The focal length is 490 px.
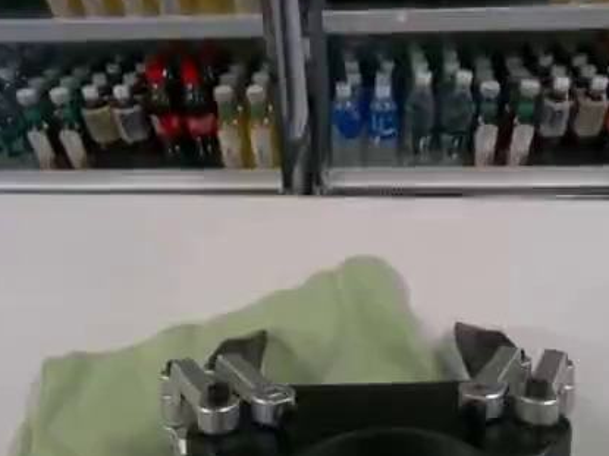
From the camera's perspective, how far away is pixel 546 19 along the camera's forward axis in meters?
0.852

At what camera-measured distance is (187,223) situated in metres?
0.306

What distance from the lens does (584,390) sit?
0.621 ft

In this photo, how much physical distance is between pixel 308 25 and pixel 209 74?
0.273 meters

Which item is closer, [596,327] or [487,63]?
[596,327]

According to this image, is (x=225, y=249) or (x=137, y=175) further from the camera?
(x=137, y=175)

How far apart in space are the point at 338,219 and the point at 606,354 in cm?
16.0

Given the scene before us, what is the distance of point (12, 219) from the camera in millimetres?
325

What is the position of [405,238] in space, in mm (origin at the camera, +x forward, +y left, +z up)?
(276, -59, -6)

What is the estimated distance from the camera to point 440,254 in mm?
263

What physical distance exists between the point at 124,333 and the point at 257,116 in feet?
2.844

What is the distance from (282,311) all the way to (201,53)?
1033 mm

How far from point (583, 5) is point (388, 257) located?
848 mm

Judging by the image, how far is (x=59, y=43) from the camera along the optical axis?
1.265 meters

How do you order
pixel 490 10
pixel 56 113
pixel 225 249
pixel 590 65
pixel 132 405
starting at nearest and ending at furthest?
pixel 132 405
pixel 225 249
pixel 490 10
pixel 590 65
pixel 56 113

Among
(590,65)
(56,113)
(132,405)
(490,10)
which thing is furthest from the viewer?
(56,113)

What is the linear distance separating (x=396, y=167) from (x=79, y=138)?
71.0 centimetres

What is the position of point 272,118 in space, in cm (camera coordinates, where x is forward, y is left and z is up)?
(105.8, 6.6, 23.4)

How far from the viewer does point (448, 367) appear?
0.673 ft

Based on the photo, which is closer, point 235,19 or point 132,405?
point 132,405

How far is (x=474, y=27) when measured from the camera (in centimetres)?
88.0

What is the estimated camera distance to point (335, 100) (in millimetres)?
1036

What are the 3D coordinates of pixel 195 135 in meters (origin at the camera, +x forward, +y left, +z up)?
(1.098, 0.235, 0.201)
